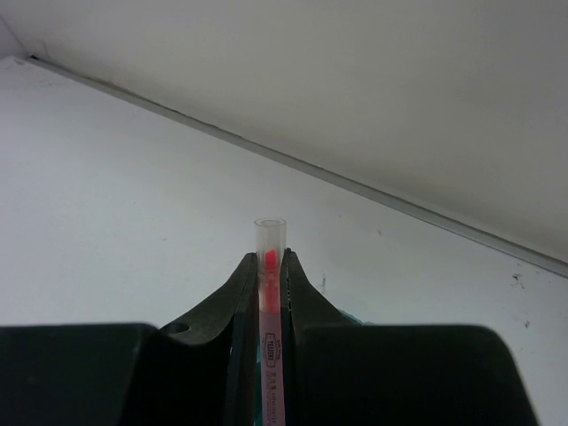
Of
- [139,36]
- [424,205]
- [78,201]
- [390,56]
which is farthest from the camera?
[139,36]

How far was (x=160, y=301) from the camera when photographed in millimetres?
342

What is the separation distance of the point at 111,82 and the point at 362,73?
50.2 centimetres

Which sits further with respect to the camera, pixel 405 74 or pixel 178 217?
pixel 178 217

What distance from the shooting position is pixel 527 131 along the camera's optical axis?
27.5 cm

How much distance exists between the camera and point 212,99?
1.608ft

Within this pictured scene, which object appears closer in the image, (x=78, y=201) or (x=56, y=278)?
(x=56, y=278)

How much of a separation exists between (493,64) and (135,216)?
38.5 centimetres

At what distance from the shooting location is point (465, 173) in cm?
33.5

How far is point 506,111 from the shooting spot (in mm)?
274

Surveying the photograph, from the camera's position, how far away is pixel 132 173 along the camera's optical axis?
0.464 meters

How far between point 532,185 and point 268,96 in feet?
0.945

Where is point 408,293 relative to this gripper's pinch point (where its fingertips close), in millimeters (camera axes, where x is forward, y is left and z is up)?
(174, -119, -53)

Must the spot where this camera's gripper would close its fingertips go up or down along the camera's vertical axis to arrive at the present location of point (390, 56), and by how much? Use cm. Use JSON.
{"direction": "up", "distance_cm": 15.5}

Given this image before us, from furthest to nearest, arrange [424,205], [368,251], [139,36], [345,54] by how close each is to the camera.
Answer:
[139,36] → [424,205] → [368,251] → [345,54]

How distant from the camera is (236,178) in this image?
0.439 m

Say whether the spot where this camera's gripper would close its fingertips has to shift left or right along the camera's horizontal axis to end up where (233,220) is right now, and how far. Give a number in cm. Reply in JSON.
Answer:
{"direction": "left", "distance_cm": 5.3}

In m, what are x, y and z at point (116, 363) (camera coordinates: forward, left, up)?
(0.033, 0.016, -0.014)

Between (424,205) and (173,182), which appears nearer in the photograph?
(424,205)

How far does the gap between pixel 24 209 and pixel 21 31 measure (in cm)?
49.3

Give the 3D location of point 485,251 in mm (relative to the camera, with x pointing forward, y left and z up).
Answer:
(343, -196, -35)

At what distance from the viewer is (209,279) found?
35.2cm

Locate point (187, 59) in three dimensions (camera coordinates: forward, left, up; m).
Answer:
(0.458, 0.129, 0.206)

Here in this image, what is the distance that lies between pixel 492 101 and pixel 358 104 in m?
0.121

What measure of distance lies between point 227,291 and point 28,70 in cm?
82.6

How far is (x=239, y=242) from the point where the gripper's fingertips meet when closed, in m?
0.233

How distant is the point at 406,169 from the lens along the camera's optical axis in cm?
37.4
